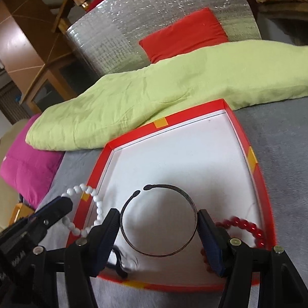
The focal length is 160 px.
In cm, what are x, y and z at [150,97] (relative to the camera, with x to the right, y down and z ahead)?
(-0.7, -11.5, 30.5)

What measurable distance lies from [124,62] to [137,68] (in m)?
0.086

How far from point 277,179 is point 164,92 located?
250 millimetres

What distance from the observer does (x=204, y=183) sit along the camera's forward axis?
18.1 cm

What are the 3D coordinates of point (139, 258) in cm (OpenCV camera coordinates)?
(-1.7, 11.9, 15.0)

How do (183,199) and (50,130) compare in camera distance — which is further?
(50,130)

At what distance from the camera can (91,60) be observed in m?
0.790

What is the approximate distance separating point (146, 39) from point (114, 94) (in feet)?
1.727

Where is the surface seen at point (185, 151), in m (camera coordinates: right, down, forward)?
(0.048, -0.003, 0.236)

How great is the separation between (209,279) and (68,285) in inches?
4.89

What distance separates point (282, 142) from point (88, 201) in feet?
1.085

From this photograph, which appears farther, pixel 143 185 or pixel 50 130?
pixel 50 130

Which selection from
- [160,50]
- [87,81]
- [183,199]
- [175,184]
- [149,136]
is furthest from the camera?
[87,81]

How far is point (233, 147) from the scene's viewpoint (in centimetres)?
19.6

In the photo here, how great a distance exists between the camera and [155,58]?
2.261 ft

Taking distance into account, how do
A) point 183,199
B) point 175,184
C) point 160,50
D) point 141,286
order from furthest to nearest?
point 160,50, point 175,184, point 183,199, point 141,286

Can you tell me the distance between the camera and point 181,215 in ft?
0.545

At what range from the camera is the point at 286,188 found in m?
0.124

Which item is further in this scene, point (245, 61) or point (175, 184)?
point (245, 61)

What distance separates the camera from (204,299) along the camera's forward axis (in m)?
0.090

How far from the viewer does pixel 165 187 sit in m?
0.199

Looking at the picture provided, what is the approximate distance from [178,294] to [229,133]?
0.223 metres

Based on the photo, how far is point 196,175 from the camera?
0.195m
